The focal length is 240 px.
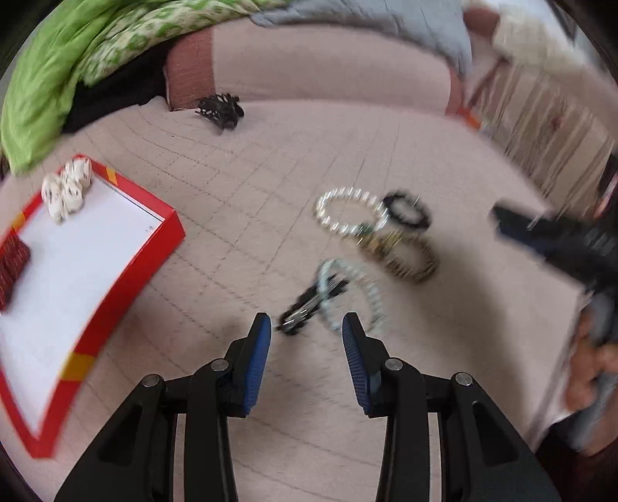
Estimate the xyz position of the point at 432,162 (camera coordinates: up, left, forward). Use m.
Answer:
(0.156, -0.205, 0.326)

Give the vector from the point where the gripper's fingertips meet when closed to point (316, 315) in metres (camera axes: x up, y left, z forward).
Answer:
(-0.006, -0.007, 0.038)

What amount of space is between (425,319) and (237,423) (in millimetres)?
163

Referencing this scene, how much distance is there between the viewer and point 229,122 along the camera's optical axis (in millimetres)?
277

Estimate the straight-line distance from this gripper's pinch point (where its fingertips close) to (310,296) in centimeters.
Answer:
4.6

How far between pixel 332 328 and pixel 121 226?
207 millimetres

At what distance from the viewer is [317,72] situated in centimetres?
37.8

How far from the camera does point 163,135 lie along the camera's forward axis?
0.901ft

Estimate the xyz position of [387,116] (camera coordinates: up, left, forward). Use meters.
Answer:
(0.297, -0.168, 0.412)

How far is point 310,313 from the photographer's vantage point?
0.168 m

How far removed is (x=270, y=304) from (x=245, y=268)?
1.39 inches

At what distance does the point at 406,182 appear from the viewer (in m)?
0.278

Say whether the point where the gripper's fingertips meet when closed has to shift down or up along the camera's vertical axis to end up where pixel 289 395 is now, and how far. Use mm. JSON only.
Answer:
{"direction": "down", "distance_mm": 53}

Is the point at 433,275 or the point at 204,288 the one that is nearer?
the point at 204,288

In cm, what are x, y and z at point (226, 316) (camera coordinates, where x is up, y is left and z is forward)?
(-4.1, 5.7, 15.8)

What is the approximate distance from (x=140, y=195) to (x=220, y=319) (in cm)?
13.0

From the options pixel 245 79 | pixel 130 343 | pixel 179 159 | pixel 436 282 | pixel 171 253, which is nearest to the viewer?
pixel 130 343

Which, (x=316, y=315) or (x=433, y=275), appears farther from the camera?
(x=433, y=275)

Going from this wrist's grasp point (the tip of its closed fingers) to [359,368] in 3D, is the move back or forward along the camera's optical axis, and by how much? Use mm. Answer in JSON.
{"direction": "back", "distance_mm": 48}

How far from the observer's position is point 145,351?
130 millimetres

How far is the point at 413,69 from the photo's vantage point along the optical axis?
0.412 m

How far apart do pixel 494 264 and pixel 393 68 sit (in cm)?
49.4

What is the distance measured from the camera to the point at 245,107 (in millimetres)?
349

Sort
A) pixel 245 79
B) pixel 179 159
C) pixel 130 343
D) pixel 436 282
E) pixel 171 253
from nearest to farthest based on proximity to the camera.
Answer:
pixel 130 343 → pixel 171 253 → pixel 436 282 → pixel 179 159 → pixel 245 79

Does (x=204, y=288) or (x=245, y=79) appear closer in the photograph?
(x=204, y=288)

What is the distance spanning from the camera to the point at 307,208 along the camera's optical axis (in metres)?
0.223

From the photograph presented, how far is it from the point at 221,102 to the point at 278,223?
0.726 ft
